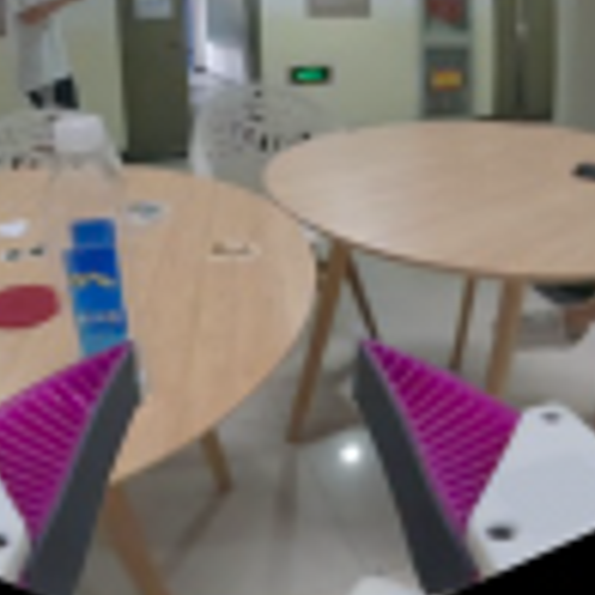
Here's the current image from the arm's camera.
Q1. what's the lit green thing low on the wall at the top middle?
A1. an exit-style sign

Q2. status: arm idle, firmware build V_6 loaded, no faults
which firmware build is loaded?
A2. Firmware build V_6 is loaded.

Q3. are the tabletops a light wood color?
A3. yes, light wood

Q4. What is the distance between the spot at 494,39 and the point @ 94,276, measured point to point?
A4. Approx. 5.24 m

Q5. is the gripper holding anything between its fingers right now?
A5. No, the space between the fingers is empty.

